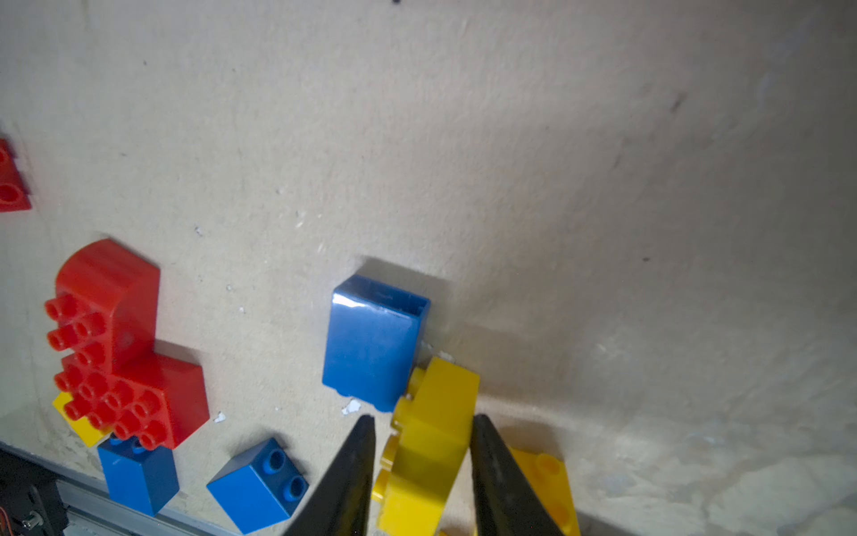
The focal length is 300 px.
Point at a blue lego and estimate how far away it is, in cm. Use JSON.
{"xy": [141, 477], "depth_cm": 16.7}
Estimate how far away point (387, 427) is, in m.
0.134
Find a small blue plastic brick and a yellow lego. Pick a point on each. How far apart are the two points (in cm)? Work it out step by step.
Small blue plastic brick: at (376, 313), depth ≈ 10.1 cm
Yellow lego: at (433, 416), depth ≈ 9.2 cm
Offset in the image plane ≈ 3.3 cm
Depth offset = 10.1 − 9.2 = 0.9 cm
Distance = √(offset in the image plane² + depth offset²) = √(3.3² + 0.9²) = 3.4 cm
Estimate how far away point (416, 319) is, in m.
0.100
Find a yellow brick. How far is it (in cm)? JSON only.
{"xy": [546, 473], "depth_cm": 10.8}
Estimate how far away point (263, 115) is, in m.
0.109
